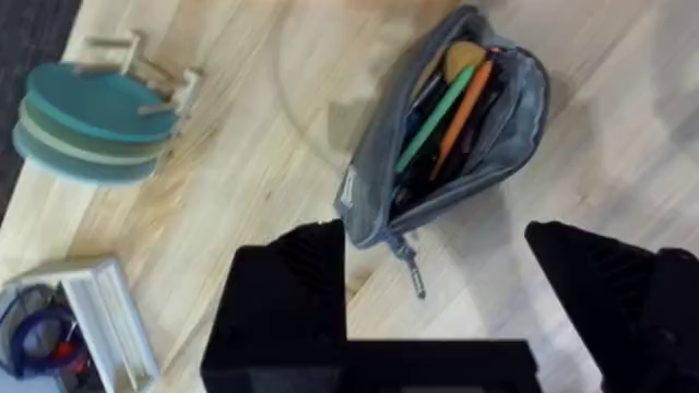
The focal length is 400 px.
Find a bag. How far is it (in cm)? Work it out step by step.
Position in the image: (510, 131)
Endpoints: (360, 247), (515, 45)
Apparent size = sqrt((515 - 360)**2 + (247 - 45)**2) = 255 px
True size ~ 21.7 cm
Distance = focal length * true size / apparent size = 400 * 21.7 / 255 = 34.0 cm
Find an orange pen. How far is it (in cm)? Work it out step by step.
Position in the image: (476, 86)
Endpoints: (430, 178), (490, 59)
Apparent size = sqrt((490 - 430)**2 + (178 - 59)**2) = 133 px
True size ~ 11.2 cm
Distance = focal length * true size / apparent size = 400 * 11.2 / 133 = 33.7 cm
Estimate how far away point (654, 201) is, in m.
0.390
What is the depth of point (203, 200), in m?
0.452
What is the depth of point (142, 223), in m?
0.471
